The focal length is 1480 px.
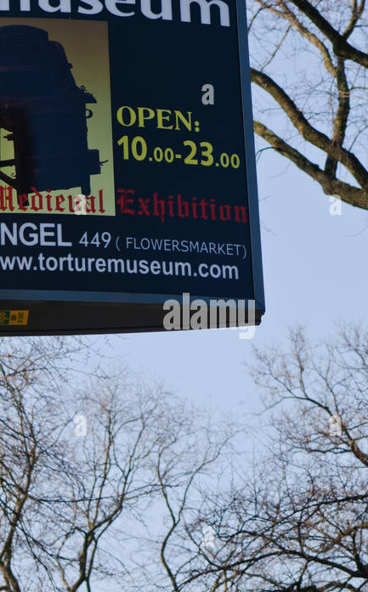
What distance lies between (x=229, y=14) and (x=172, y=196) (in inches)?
30.4

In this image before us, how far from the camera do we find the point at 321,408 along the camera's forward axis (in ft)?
61.0

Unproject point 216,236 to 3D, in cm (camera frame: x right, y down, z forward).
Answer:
(12, -21, 532)

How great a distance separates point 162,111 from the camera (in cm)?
548

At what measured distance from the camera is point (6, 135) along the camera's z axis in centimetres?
504

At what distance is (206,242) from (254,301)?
269 mm

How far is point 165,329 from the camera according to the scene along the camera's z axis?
537 cm

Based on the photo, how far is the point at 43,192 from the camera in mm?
5141

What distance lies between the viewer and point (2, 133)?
502 cm

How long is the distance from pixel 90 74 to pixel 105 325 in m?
0.91

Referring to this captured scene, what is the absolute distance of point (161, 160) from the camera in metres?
5.36

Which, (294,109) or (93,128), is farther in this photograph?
(294,109)

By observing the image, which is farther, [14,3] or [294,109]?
[294,109]

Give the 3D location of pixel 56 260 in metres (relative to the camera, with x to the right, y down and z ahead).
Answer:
(-0.43, -0.12, 5.04)

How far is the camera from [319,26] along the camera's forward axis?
14873 millimetres

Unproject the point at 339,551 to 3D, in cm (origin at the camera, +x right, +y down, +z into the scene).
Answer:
(155, 254, 1461)

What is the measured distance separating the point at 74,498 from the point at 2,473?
2.16 m

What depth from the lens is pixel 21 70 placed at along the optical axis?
518cm

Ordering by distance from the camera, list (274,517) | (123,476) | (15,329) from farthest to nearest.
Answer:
(123,476), (274,517), (15,329)

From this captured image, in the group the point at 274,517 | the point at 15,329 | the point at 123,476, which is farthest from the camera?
the point at 123,476

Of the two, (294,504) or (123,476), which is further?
(123,476)

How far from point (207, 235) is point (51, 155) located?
62cm

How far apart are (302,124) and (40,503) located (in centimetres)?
562
